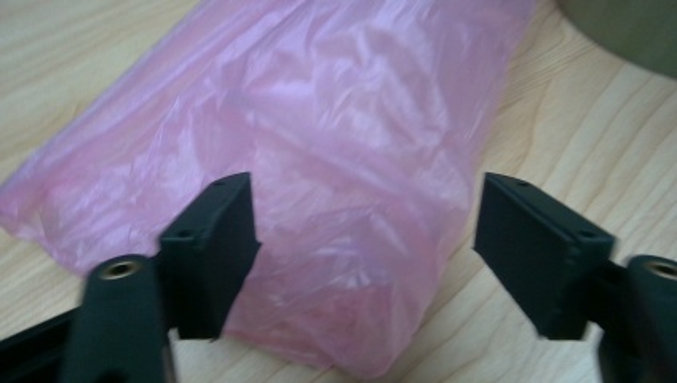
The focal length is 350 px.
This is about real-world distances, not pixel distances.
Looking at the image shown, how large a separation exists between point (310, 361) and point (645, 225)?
14.3cm

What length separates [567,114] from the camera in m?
0.170

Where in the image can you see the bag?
[320, 160]

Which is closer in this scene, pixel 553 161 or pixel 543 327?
pixel 543 327

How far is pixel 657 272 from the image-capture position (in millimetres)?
64

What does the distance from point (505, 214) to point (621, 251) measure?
3.30 inches

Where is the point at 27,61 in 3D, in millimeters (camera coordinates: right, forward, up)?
(-226, 250, 95)

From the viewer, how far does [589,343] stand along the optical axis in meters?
0.120

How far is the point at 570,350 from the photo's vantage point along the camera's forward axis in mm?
122

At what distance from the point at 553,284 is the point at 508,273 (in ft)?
0.054

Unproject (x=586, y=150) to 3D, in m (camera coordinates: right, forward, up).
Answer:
(0.115, 0.159, 0.019)

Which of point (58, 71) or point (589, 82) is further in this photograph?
point (58, 71)

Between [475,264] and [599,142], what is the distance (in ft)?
0.292

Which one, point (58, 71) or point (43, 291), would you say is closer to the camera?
point (43, 291)

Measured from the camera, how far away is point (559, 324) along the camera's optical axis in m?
0.074

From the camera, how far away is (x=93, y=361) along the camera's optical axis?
4.7 centimetres

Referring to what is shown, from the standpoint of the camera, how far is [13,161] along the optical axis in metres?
0.199

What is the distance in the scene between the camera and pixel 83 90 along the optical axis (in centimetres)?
22.5
